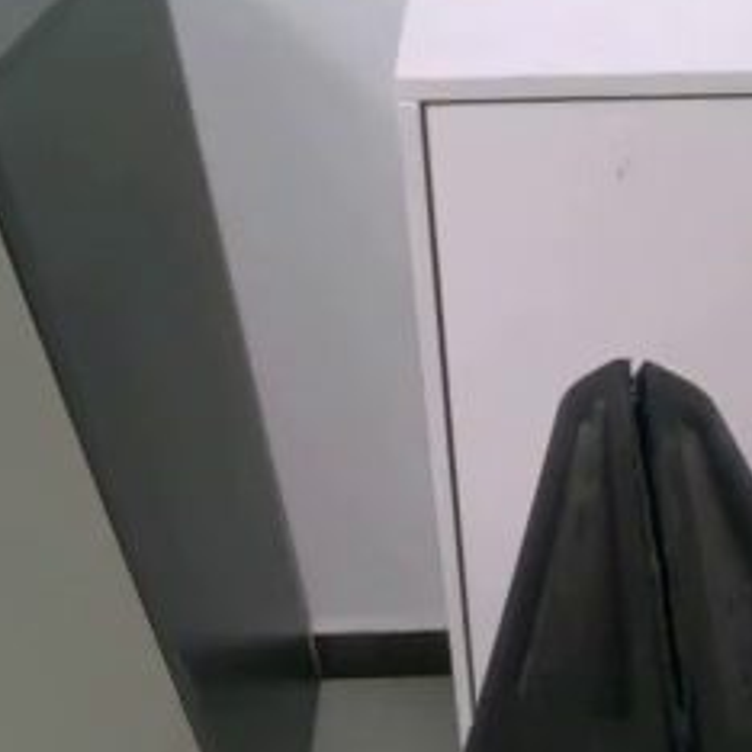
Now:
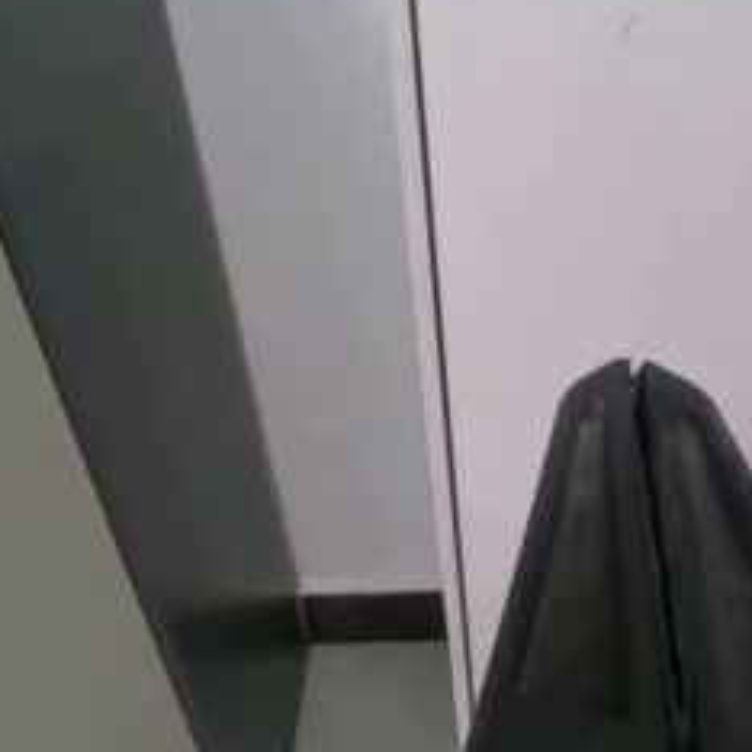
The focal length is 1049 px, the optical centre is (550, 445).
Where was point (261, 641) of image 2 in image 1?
[274, 675]
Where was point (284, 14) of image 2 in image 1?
[302, 106]
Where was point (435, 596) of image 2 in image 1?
[441, 634]
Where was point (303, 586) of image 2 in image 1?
[315, 625]
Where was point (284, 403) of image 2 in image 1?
[298, 458]
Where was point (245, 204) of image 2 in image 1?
[264, 277]
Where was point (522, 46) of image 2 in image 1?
[527, 188]
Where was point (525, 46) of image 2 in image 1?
[530, 188]
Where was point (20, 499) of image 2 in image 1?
[58, 575]
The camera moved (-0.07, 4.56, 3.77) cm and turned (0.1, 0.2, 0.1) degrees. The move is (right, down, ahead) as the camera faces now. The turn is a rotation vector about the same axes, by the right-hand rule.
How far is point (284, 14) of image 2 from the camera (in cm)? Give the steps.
In image 1: (302, 106)
Lens distortion: small
Without the rotation = (302, 106) rotated by (-0.1, -0.2, -0.1) degrees = (298, 108)
Parallax in y = 108 - 14 = 94 px
Pixels from centre = 108 - 445 = -337 px
Depth = (focal length · move down - pixels from centre · move ahead) / parallax = (1049 · 4.56 - (-337) · 3.77) / 94 = (4783.44 - (-1270.49)) / 94 = 6053.93 / 94 = 64.4 cm
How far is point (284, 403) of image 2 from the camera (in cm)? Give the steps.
In image 1: (298, 458)
Lens distortion: small
Without the rotation = (298, 458) rotated by (-0.1, -0.2, -0.1) degrees = (294, 460)
Parallax in y = 460 - 403 = 57 px
Pixels from centre = 460 - 445 = 15 px
Depth = (focal length · move down - pixels from centre · move ahead) / parallax = (1049 · 4.56 - 15 · 3.77) / 57 = (4783.44 - 56.55) / 57 = 4726.89 / 57 = 82.9 cm
